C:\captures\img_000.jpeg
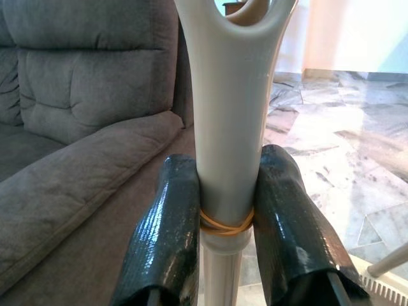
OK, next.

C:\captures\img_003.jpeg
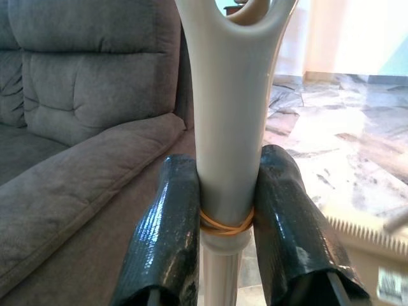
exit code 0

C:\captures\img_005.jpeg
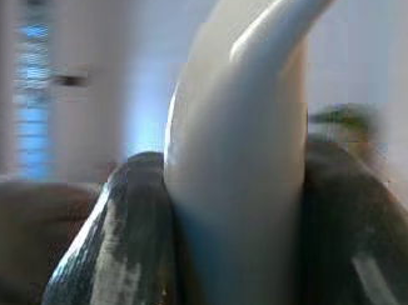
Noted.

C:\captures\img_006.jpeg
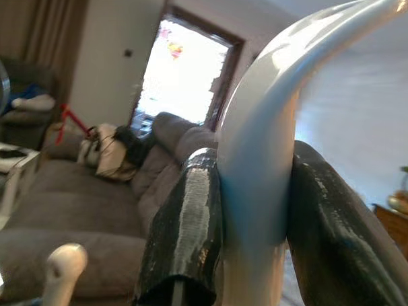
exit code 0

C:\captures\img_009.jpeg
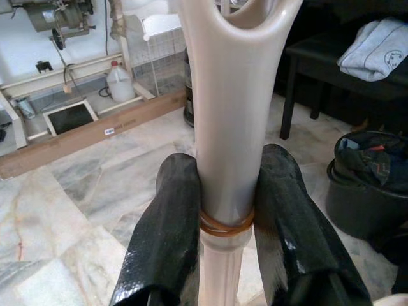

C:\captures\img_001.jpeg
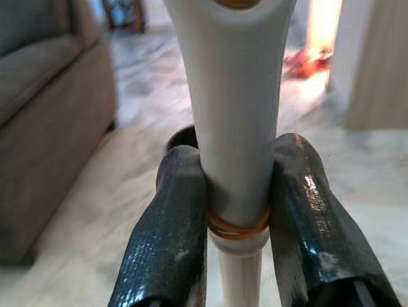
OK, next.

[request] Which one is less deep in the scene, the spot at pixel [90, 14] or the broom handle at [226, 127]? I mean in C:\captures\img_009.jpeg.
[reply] broom handle at [226, 127]
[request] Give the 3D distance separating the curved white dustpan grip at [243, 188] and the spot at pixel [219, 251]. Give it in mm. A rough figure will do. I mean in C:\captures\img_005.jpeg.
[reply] 11
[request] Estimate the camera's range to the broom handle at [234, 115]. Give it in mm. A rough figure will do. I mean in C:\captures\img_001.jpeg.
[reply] 67
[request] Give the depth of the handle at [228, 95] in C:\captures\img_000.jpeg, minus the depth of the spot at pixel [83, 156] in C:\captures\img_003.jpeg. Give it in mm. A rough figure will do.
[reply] -559
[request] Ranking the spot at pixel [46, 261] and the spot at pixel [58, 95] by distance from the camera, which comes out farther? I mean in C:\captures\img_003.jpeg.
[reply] spot at pixel [58, 95]
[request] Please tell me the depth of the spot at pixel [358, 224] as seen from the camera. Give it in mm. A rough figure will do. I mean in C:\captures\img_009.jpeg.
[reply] 831
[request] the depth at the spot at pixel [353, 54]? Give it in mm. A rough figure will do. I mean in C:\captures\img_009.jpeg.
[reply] 790
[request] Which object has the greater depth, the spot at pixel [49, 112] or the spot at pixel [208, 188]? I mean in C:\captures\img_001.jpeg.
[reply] spot at pixel [49, 112]
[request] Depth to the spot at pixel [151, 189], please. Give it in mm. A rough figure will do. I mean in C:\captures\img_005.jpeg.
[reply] 69
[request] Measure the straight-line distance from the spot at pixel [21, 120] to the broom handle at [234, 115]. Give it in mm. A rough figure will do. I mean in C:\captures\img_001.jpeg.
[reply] 974
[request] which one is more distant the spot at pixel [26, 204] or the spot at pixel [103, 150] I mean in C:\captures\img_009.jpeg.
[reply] spot at pixel [103, 150]
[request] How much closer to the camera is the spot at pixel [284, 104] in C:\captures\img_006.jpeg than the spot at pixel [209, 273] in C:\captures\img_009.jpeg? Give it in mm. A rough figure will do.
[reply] 56
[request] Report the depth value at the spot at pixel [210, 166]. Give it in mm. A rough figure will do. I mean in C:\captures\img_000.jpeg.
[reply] 77
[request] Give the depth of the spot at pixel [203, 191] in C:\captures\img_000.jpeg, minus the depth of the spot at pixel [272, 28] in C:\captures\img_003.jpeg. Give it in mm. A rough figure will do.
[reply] 24
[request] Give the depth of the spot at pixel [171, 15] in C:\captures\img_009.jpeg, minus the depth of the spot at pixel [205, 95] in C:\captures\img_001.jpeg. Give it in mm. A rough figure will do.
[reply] 1305
